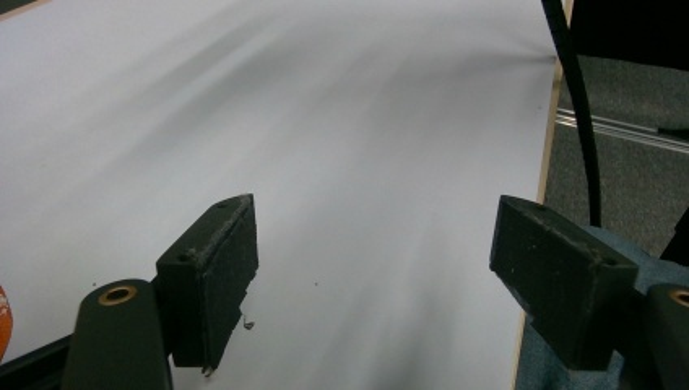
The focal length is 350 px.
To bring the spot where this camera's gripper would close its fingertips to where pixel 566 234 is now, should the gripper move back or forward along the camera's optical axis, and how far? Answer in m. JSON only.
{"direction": "back", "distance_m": 0.036}

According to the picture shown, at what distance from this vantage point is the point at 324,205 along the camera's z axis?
0.18m

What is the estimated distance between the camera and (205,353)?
2.64 inches

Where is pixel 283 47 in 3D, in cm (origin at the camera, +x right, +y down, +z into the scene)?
(-5.0, -12.1, 28.8)

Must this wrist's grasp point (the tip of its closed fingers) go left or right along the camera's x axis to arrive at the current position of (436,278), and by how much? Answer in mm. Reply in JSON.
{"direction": "right", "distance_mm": 31}

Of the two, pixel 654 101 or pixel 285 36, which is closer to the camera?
pixel 285 36

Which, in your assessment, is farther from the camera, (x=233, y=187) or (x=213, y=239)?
(x=233, y=187)

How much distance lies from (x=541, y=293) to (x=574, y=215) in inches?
38.34

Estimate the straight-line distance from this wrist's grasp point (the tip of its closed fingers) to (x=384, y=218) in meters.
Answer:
0.06

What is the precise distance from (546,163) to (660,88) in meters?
1.44

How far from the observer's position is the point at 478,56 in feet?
0.89

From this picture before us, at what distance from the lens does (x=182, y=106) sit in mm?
243

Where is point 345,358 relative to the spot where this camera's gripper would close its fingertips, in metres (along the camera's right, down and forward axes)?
(-0.009, 0.055, 0.022)

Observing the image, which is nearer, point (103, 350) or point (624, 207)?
point (103, 350)

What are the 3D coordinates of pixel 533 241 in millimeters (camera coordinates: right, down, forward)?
(46, 11, 86)

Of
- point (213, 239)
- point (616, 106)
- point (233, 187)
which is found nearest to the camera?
point (213, 239)

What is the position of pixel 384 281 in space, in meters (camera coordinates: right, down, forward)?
(0.017, 0.038, 0.155)

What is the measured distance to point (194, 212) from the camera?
18.4cm

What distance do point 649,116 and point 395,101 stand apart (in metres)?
1.29

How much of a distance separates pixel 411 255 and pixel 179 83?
8.38 inches

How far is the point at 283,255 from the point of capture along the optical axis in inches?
6.51

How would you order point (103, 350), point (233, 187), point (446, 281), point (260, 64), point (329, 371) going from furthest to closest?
point (260, 64), point (233, 187), point (446, 281), point (329, 371), point (103, 350)

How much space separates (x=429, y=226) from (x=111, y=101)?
0.24m

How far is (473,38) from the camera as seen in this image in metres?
0.29

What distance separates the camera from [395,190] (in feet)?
0.62

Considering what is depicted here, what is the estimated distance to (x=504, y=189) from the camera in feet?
0.61
